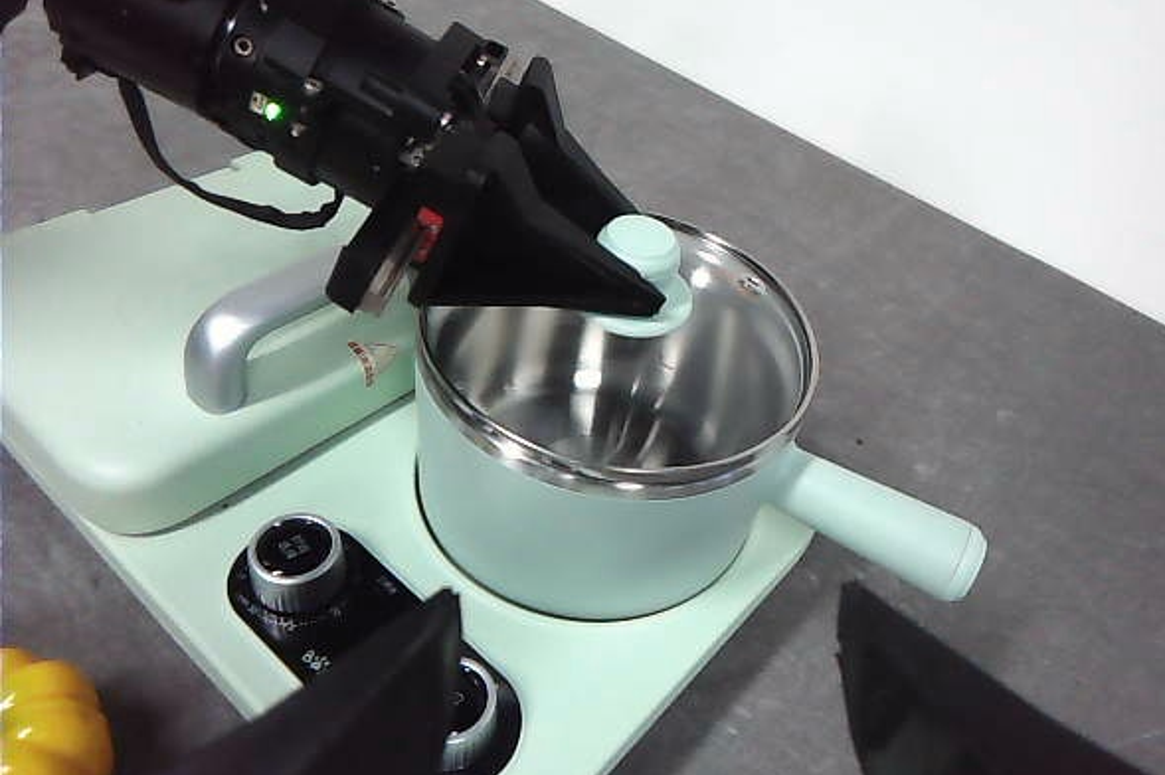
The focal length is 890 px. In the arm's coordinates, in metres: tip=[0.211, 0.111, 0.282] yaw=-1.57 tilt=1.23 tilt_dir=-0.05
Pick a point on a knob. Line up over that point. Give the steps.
Knob: pixel (643, 250)
Spot straight below the gripper: below the image
Gap right in the image ≈ 0.007 m
Gap up in the image ≈ 0.209 m
Image right, in the arm's axes = (cos(yaw), sin(yaw)) = (cos(-1.57), sin(-1.57)) = (0.001, -1.000)
Image up, in the arm's axes = (-sin(yaw), cos(yaw)) = (1.000, 0.001)
Move = gap right × image right + gap up × image up = 0.007 × (0.001, -1.000) + 0.209 × (1.000, 0.001) = (0.209, -0.007) m
Target = tip + move = (0.211, 0.111) + (0.209, -0.007) = (0.420, 0.104) m
Distance to move = √(0.209² + (-0.007)²) = 0.209 m
Already lined up (within 0.02 m)? 0.209 ≥ 0.02, so no
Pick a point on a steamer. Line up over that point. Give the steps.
Steamer: pixel (576, 505)
Spot straight below the gripper: below the image
Gap right in the image ≈ -0.008 m
Gap up in the image ≈ 0.132 m
Image right, in the arm's axes = (cos(yaw), sin(yaw)) = (cos(-1.57), sin(-1.57)) = (0.001, -1.000)
Image up, in the arm's axes = (-sin(yaw), cos(yaw)) = (1.000, 0.001)
Move = gap right × image right + gap up × image up = -0.008 × (0.001, -1.000) + 0.132 × (1.000, 0.001) = (0.132, 0.008) m
Target = tip + move = (0.211, 0.111) + (0.132, 0.008) = (0.343, 0.119) m
Distance to move = √(0.132² + 0.008²) = 0.132 m
Already lined up (within 0.02 m)? 0.132 ≥ 0.02, so no
